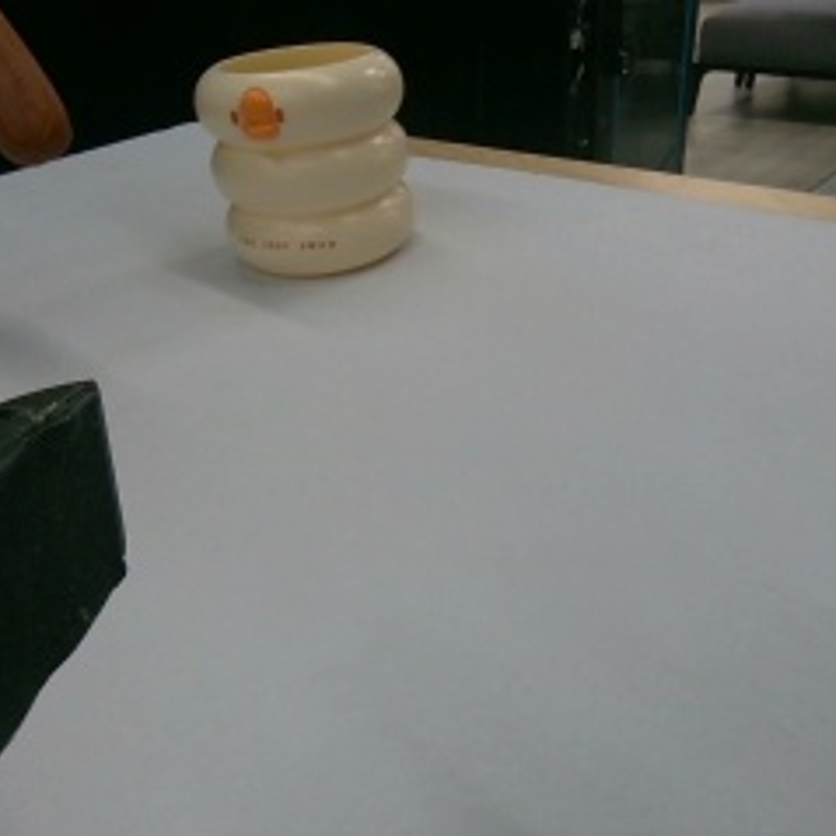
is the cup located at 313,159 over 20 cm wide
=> No
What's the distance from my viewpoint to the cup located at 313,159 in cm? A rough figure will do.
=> 36 cm
